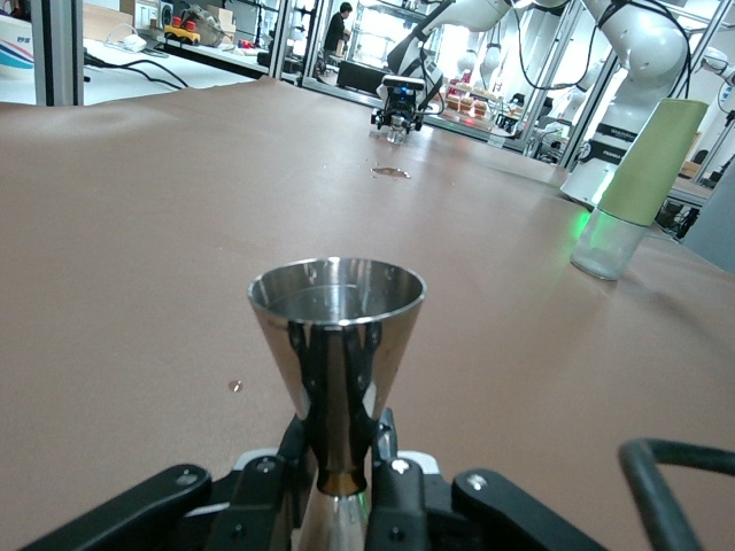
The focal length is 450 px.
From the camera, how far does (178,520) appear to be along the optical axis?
10.4cm

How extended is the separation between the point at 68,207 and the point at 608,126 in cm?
111.1

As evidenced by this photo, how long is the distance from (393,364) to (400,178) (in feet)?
2.391

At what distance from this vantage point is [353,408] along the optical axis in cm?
11.8

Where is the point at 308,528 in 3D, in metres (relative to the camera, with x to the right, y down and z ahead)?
(-0.019, 0.075, 0.133)

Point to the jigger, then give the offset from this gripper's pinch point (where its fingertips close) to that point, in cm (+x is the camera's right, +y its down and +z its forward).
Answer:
[335,355], offset (0.2, -4.4, -5.5)

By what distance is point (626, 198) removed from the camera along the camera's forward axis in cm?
57.4

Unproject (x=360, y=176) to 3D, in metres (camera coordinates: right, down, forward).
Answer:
(-0.018, -0.174, 0.745)

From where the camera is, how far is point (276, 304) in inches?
4.98

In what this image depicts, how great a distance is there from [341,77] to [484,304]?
6.848 ft

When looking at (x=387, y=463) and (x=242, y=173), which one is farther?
(x=242, y=173)

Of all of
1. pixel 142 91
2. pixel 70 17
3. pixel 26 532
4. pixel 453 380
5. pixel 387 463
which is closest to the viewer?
pixel 387 463

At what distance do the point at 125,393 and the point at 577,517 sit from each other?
24.5cm

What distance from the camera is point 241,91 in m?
1.226

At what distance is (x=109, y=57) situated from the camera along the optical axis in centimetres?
118.9

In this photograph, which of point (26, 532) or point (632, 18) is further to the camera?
point (632, 18)

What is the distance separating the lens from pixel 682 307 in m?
0.604

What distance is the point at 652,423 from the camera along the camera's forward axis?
0.337 m
